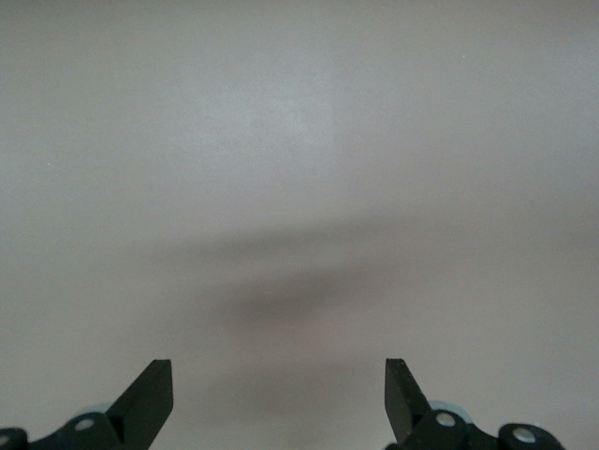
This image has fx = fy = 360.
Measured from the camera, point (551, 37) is 0.476 m away.
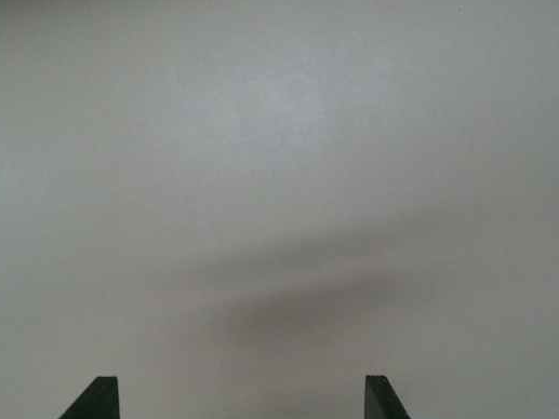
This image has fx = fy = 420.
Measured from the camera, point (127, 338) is 0.579 m away.
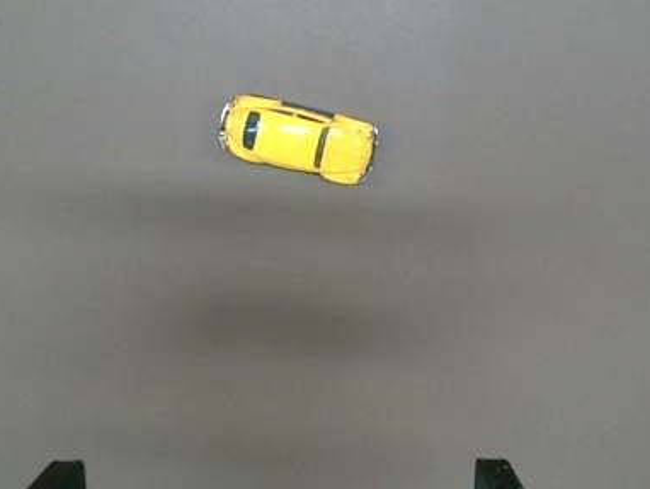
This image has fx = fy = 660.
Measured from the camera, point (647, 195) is 0.496 m away.
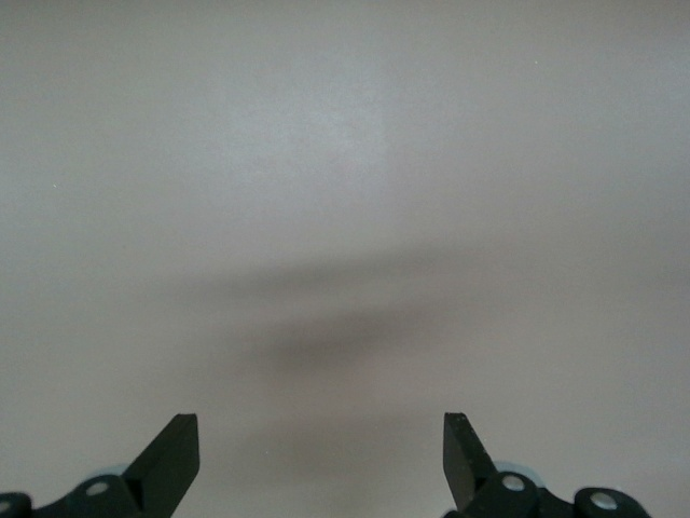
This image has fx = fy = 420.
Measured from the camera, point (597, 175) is 0.496 m away.
